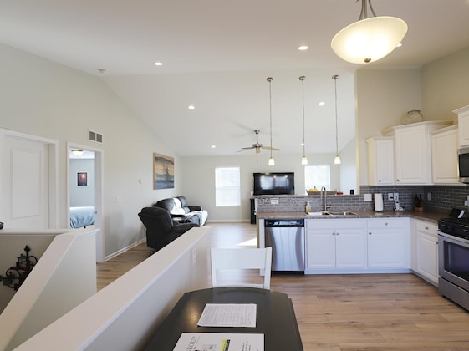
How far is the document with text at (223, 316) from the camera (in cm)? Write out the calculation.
Opposite edges: (200, 315), (256, 315)
Real size ≈ 26.3 cm
Size in the image = 256 - 200 = 56 px
Focal length ≈ 250 px
Depth = focal length * real size / size in the image = 250 * 26.3 / 56 = 117.4 cm
